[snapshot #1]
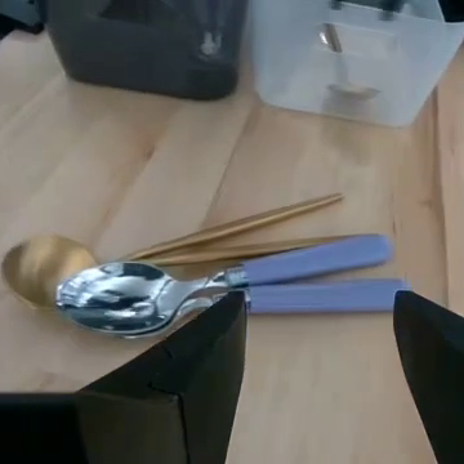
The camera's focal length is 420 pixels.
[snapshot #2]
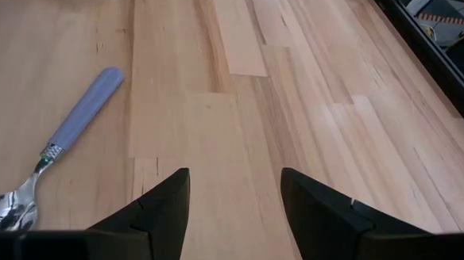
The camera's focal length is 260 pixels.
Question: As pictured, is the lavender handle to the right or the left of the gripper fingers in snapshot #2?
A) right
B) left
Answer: B

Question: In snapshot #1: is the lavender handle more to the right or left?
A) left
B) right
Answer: B

